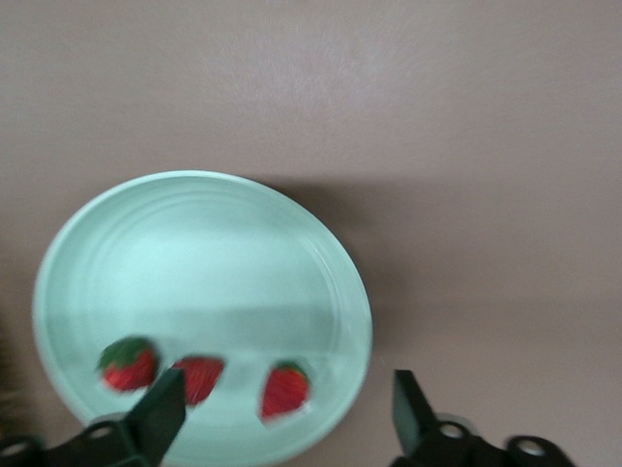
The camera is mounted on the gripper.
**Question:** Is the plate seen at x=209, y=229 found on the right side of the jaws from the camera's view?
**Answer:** No

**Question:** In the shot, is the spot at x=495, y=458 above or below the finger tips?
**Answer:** Below

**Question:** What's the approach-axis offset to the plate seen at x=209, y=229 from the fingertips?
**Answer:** 7.4 centimeters

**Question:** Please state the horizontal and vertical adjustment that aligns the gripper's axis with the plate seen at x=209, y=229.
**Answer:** 5.5 centimeters to the left and 6.1 centimeters up

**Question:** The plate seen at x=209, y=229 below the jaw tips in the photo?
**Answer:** No

